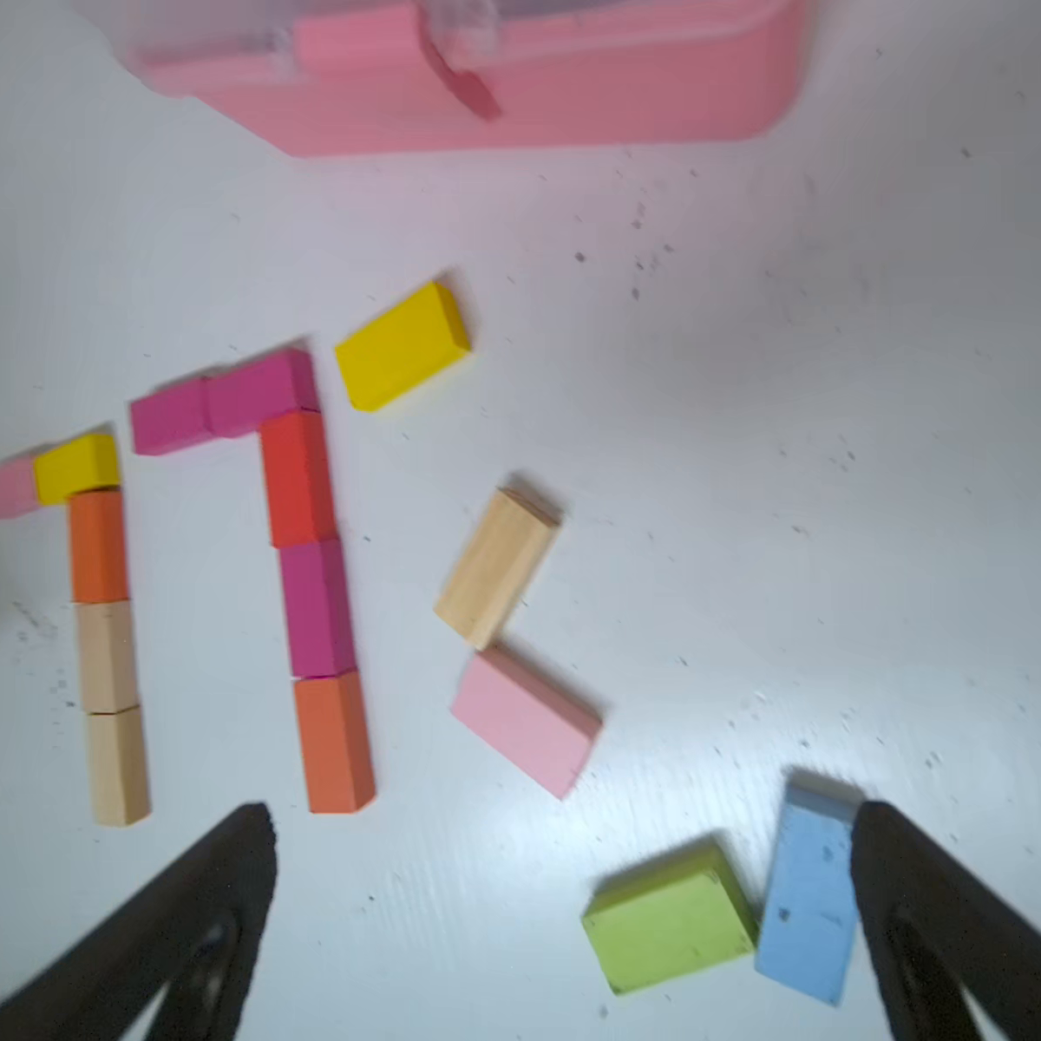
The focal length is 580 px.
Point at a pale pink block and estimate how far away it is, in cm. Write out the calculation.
Location: (528, 721)
Endpoints: (463, 675), (585, 762)
Size in the image = √((585 − 463)² + (762 − 675)²) = 150 px
Real size ≈ 6.0 cm
Depth = focal length × real size / size in the image = 580 × 6.0 / 150 = 23.2 cm
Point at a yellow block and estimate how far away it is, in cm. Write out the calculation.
Location: (413, 341)
Endpoints: (344, 381), (459, 313)
Size in the image = √((459 − 344)² + (381 − 313)²) = 134 px
Real size ≈ 6.3 cm
Depth = focal length × real size / size in the image = 580 × 6.3 / 134 = 27.3 cm
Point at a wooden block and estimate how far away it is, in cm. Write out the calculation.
Location: (505, 551)
Endpoints: (458, 633), (530, 504)
Size in the image = √((530 − 458)² + (633 − 504)²) = 148 px
Real size ≈ 6.1 cm
Depth = focal length × real size / size in the image = 580 × 6.1 / 148 = 23.9 cm
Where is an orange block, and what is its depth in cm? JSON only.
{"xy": [94, 507], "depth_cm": 34.0}
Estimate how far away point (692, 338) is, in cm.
23.0
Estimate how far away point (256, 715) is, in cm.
31.0
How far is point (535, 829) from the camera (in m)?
0.252
